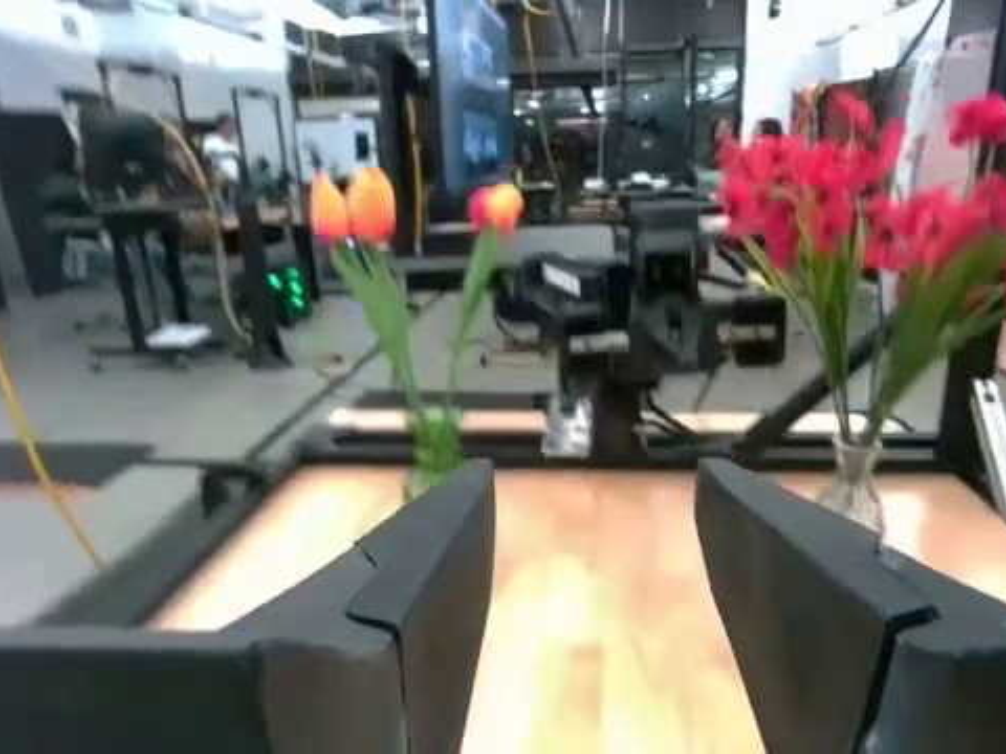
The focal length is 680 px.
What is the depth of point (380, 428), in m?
0.866
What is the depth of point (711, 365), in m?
0.561
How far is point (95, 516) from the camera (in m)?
2.501
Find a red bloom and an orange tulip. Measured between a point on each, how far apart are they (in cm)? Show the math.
Red bloom: pixel (983, 118), depth ~ 41.0 cm
Orange tulip: pixel (369, 195), depth ~ 43.9 cm
Gap in the image plane ~ 38.3 cm
Depth gap = 43.9 - 41.0 = 2.9 cm
Straight-line distance = sqrt(gap in the image plane**2 + depth gap**2) = sqrt(38.3**2 + 2.9**2) = 38.4 cm
